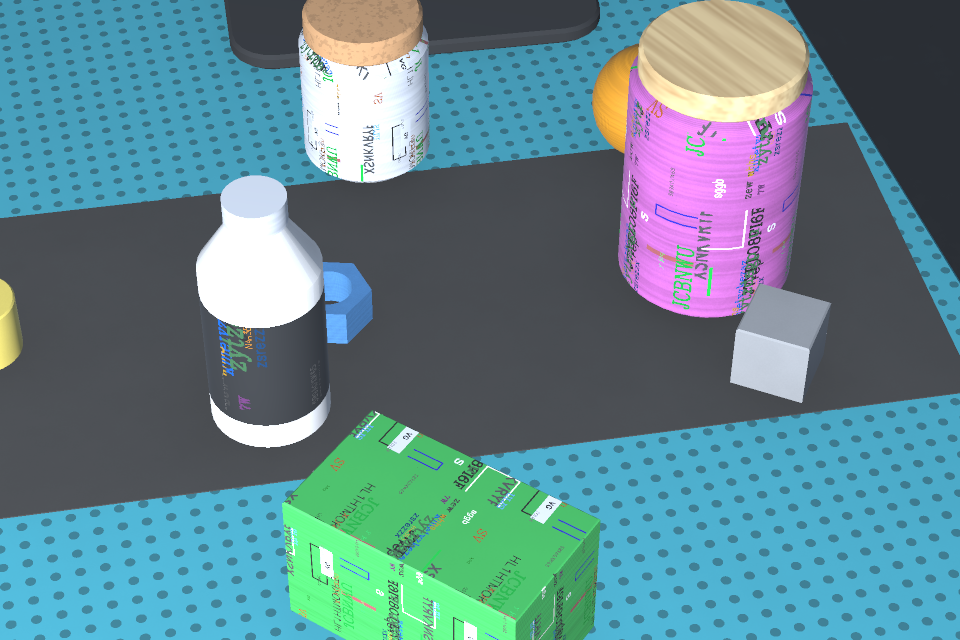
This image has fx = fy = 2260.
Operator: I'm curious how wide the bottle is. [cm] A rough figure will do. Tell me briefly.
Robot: Probably around 6 cm.
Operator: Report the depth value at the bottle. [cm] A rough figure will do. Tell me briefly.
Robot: Looks like 103 cm.
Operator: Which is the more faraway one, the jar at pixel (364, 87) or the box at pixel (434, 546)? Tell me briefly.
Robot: The jar sits farther back.
